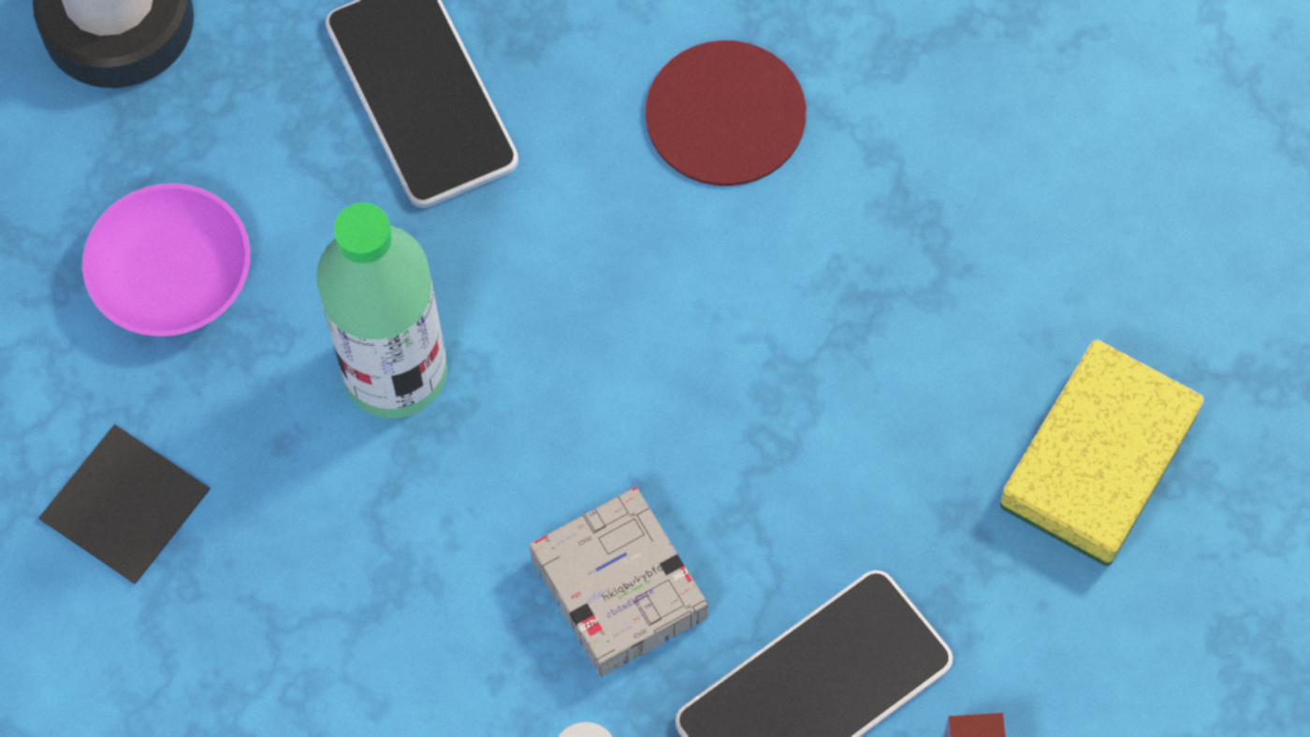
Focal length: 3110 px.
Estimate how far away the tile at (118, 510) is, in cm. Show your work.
Actual span ≈ 7.1 cm
Edges: (86, 551), (161, 456)
Span in pixels = √((161 - 86)² + (551 - 456)²) = 121 px
Distance = focal length × actual span / span in pixels = 3110 × 7.1 / 121 = 182.5 cm
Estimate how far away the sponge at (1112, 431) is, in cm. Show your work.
Actual span ≈ 11.6 cm
Edges: (1052, 536), (1149, 368)
Span in pixels = √((1149 - 1052)² + (536 - 368)²) = 194 px
Distance = focal length × actual span / span in pixels = 3110 × 11.6 / 194 = 186.0 cm
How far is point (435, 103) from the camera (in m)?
1.90
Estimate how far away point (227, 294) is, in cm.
184.9
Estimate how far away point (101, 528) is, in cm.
180.4
